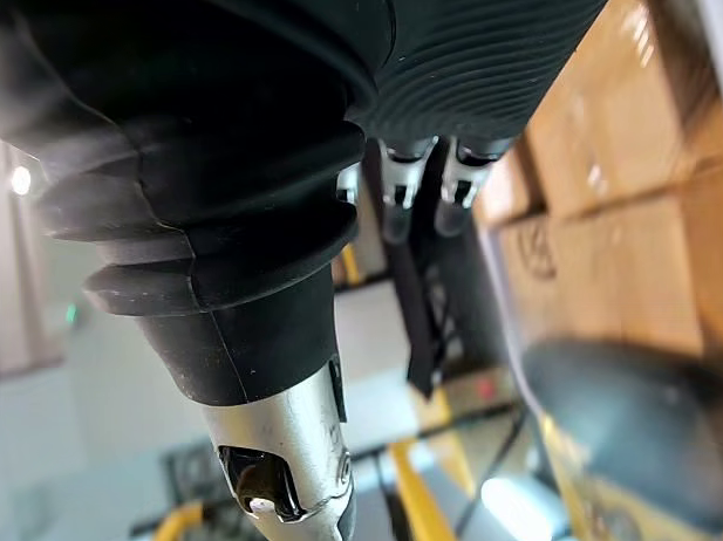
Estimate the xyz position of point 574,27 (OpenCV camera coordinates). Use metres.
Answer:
(0.041, -0.047, 0.072)

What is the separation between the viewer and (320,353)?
0.077 m

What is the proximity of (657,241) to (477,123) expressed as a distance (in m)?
0.308

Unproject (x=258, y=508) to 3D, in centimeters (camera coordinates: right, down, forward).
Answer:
(-2.5, 5.7, 8.1)

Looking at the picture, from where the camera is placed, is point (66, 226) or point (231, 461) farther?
point (231, 461)

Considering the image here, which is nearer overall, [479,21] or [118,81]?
[118,81]

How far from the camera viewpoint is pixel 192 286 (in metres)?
0.055

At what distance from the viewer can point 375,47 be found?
0.205 ft

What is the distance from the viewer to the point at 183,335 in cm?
6.4

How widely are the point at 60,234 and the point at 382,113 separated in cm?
7.2

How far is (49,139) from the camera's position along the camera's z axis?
46 millimetres

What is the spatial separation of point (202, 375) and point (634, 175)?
0.369 metres

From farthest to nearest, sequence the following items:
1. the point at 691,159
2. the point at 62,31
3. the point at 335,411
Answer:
the point at 691,159
the point at 335,411
the point at 62,31

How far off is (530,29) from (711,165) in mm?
323

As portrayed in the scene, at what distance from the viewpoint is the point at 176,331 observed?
0.064 meters

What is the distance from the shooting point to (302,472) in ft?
0.270

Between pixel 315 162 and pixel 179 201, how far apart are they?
0.071ft

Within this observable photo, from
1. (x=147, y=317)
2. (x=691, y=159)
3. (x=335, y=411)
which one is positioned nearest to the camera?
(x=147, y=317)

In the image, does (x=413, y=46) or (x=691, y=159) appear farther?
(x=691, y=159)

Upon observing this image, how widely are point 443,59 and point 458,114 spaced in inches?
0.82

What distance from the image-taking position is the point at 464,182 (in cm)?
16.4

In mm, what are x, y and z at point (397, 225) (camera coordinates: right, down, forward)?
(21, -26, 204)

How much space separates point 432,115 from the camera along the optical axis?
92mm
